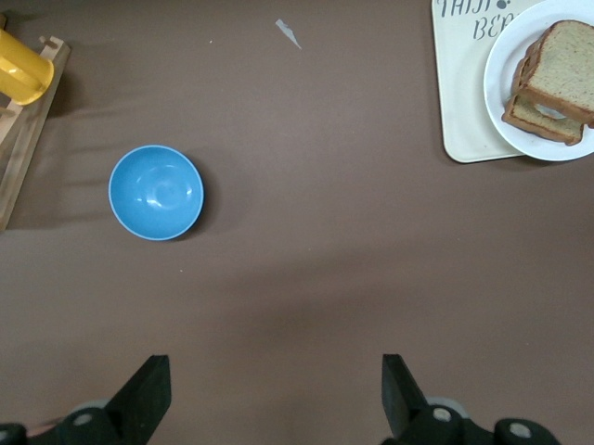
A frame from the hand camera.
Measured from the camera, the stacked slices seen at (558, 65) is 0.474 metres away.
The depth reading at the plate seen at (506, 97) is 0.534 metres.
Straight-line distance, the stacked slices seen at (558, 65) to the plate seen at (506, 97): 0.073 metres.
